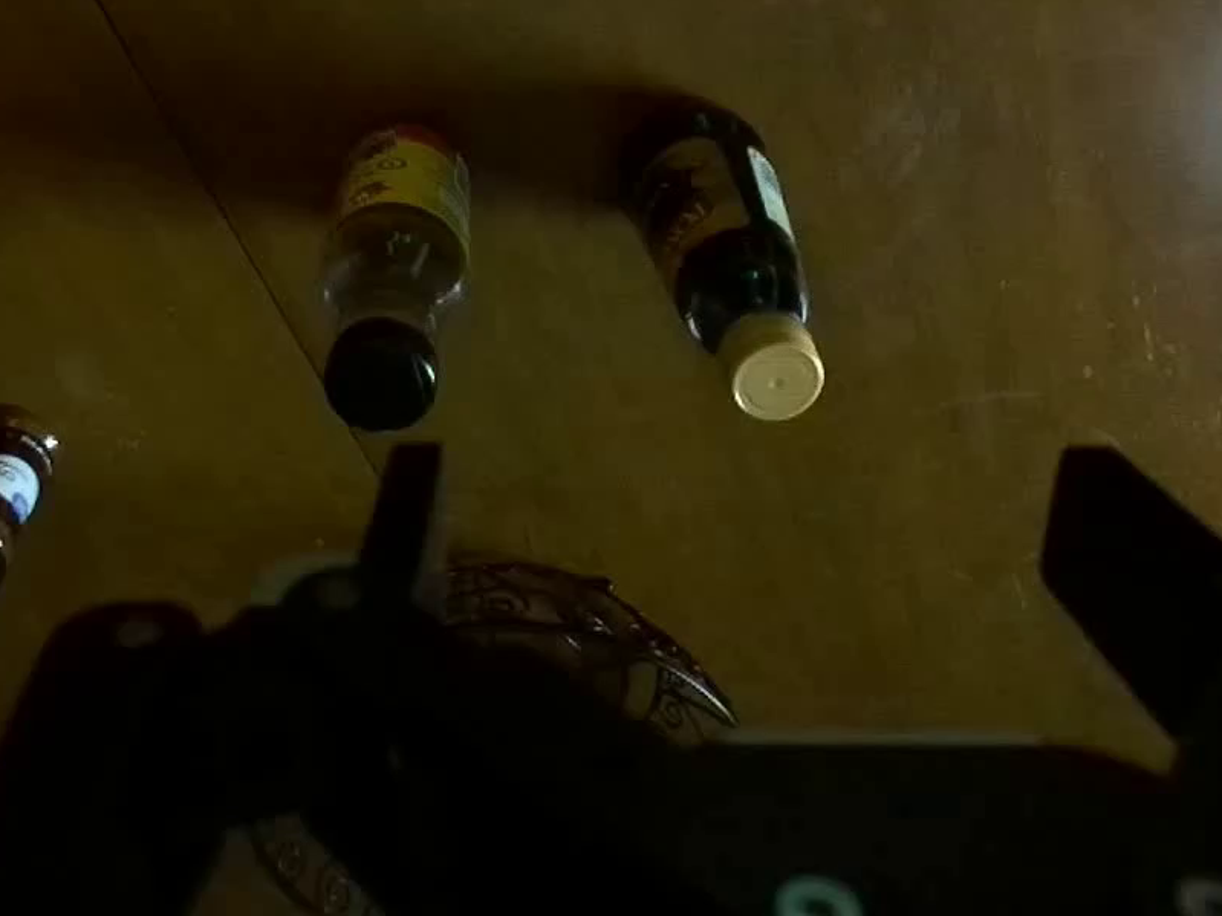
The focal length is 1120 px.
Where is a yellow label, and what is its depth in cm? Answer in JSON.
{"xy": [407, 172], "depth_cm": 51.1}
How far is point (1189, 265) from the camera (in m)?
0.61
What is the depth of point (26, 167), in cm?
56.0
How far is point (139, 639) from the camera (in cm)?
10.5
